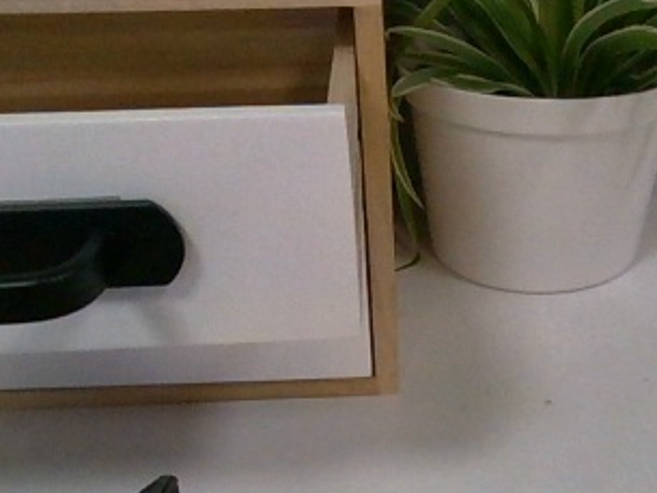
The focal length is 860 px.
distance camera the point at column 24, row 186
Approximately 26.0 centimetres.
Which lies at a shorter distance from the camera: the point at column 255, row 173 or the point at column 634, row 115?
The point at column 255, row 173.
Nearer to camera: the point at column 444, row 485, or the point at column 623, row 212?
Should be the point at column 444, row 485.
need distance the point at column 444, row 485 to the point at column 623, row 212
Best guess: 21.4 centimetres.
